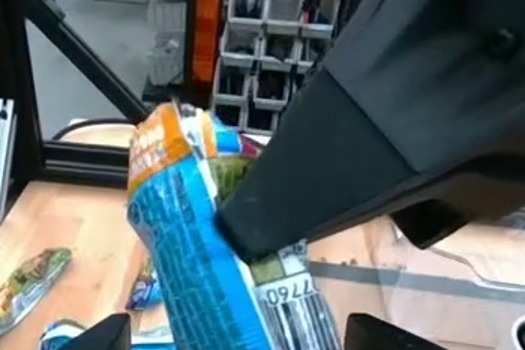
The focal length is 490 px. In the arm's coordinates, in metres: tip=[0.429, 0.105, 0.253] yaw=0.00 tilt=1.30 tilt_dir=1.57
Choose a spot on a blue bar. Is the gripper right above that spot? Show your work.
Blue bar: pixel (215, 299)
Where the gripper would land: (239, 332)
Offset right in the picture ≈ -0.007 m
Offset up in the picture ≈ -0.008 m (measured in the arm's xy plane; from this camera angle, the point appears above the landing spot)
Picture right, in the arm's axes = (cos(yaw), sin(yaw)) = (cos(0.00), sin(0.00)) = (1.000, 0.000)
Picture up, in the arm's axes = (-sin(yaw), cos(yaw)) = (0.000, 1.000)
Move = offset right · picture right + offset up · picture up = -0.007 · (1.000, 0.000) + (-0.008) · (0.000, 1.000) = (-0.007, -0.008) m
Goal = tip + move = (0.429, 0.105) + (-0.007, -0.008) = (0.422, 0.097) m
Length of the move = √((-0.007)² + (-0.008)²) = 0.011 m
Lined up (within 0.02 m)? 0.011 < 0.02, so yes
